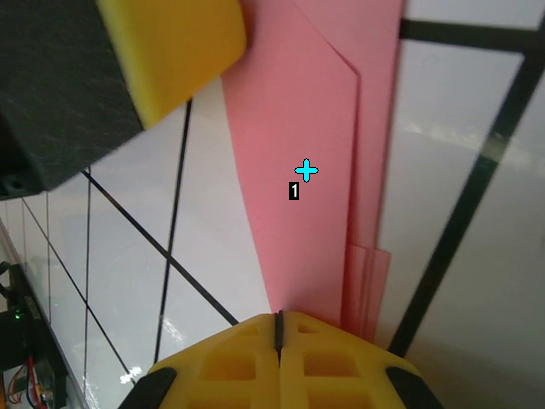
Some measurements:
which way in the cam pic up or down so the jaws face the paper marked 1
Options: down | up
up
